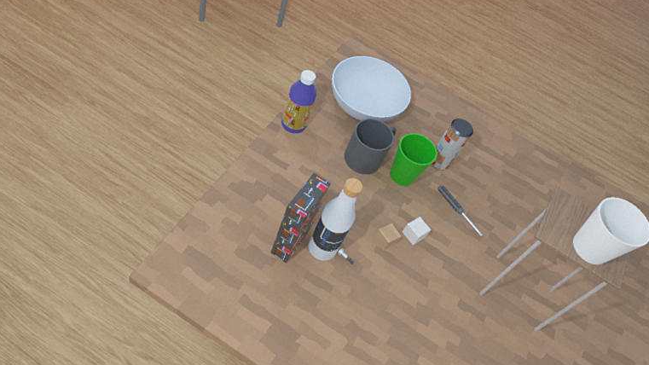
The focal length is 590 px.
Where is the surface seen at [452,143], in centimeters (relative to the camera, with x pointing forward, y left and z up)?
(131.5, -28.6, 8.7)

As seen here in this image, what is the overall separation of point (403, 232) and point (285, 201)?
263 mm

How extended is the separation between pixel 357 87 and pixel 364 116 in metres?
0.15

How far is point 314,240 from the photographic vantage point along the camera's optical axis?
45.42 inches

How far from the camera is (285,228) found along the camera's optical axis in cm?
107.5

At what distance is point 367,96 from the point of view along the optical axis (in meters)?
1.47

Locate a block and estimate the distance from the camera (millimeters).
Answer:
(387,236), 1212 millimeters

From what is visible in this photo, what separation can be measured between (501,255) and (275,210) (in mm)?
499

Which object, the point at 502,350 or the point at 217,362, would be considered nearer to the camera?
the point at 502,350

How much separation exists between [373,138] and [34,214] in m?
1.34

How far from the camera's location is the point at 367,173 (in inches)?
52.44

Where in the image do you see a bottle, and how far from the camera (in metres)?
(299, 103), 1.269 metres

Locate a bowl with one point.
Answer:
[370,89]

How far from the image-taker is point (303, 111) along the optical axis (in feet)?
4.23

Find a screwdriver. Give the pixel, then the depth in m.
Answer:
(454, 205), 1.330 m

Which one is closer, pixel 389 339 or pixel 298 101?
pixel 389 339

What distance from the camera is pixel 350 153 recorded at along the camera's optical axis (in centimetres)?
130.8

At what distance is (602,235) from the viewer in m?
0.95

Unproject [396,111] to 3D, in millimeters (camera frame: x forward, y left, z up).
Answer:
(1429, -174, 173)

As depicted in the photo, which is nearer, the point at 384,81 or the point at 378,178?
the point at 378,178

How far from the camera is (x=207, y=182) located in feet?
7.50
